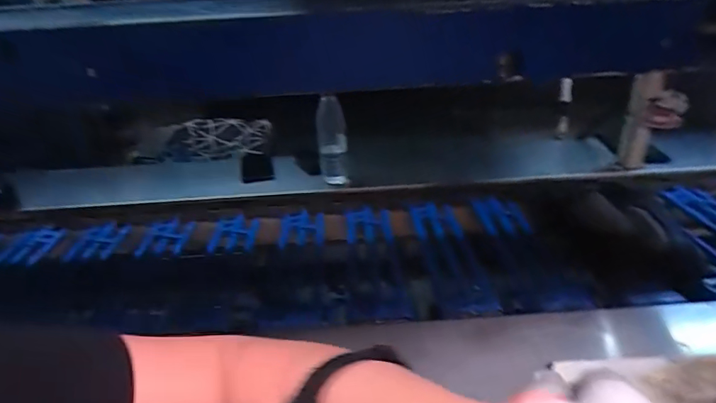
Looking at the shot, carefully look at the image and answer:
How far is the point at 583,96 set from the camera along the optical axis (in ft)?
4.797

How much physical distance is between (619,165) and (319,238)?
2.399 feet

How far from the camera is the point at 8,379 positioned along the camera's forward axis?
232 millimetres

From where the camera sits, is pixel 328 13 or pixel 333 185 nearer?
pixel 328 13

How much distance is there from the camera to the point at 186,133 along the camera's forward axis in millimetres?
1737

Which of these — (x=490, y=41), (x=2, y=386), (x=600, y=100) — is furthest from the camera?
(x=600, y=100)

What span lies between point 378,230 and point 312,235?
0.517 ft

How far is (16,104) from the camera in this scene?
1.308 m

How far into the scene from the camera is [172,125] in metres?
1.776

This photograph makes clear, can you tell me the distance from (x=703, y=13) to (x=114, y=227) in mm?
1080

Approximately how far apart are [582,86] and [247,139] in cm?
111.6

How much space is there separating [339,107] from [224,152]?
2.399 feet

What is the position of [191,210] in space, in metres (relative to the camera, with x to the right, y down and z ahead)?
(-0.372, 0.020, 1.045)

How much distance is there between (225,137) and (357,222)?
2.774 feet

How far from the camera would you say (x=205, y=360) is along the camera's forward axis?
288 mm

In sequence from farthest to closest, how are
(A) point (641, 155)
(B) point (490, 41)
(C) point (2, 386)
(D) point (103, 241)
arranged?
(A) point (641, 155)
(D) point (103, 241)
(B) point (490, 41)
(C) point (2, 386)

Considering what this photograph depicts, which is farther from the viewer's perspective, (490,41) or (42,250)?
(42,250)

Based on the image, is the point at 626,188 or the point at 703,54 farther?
the point at 626,188

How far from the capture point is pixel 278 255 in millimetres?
1123

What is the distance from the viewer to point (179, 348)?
0.293 metres

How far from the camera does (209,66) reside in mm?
436

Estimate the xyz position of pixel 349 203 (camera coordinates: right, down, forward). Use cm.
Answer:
(-2.0, 0.6, 105.0)

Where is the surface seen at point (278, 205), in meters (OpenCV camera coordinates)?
(-0.180, 0.009, 1.052)
